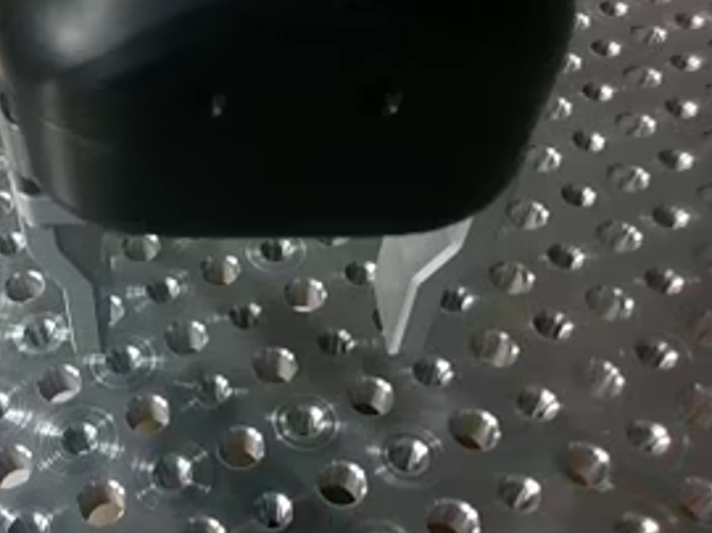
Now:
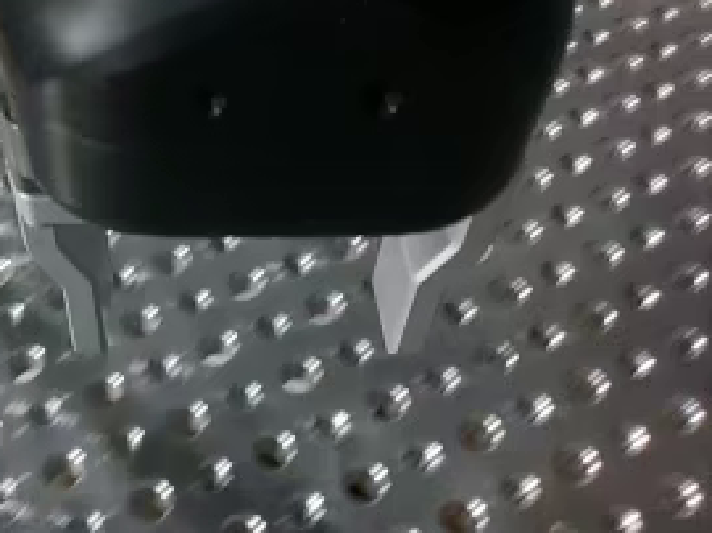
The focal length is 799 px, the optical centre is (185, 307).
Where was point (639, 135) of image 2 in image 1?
out of view
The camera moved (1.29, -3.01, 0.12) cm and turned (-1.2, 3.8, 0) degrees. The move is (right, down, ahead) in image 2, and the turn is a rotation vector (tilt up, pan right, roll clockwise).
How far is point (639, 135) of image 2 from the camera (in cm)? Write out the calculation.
Same point in image 1: out of view, so can't triangulate
Depth by eye ≈ 22.6 cm
